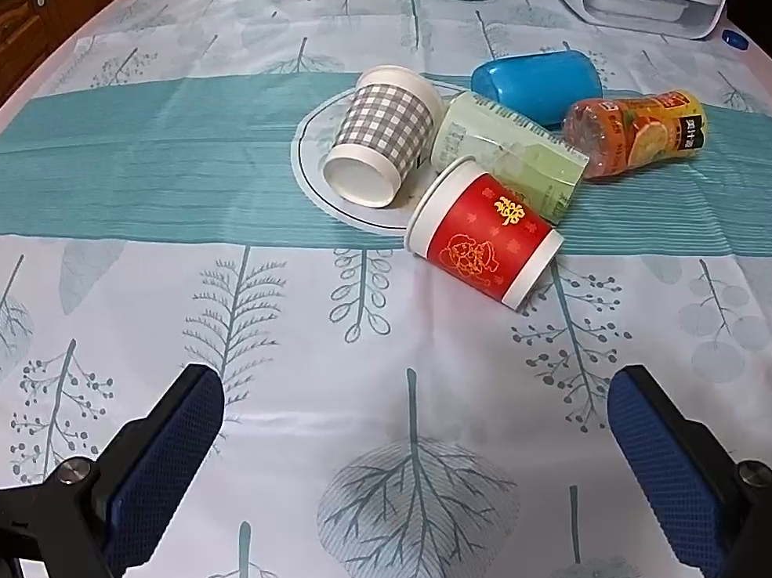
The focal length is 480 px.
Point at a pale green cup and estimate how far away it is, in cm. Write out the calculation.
Location: (509, 160)
Edge pixels: (440, 125), (576, 186)
Apparent size = sqrt((576 - 440)^2 + (186 - 125)^2) = 149 px
Real size: about 10.0 cm
Depth = focal length * real size / apparent size = 480 * 10.0 / 149 = 32.2 cm
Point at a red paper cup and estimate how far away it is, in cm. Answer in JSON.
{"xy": [485, 243], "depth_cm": 26.3}
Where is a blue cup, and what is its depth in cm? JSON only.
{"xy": [532, 82], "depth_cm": 37.5}
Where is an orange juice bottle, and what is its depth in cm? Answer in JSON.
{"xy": [638, 133], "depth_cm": 33.9}
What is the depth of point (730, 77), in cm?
53.0
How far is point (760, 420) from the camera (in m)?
0.237
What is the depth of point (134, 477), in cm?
6.8
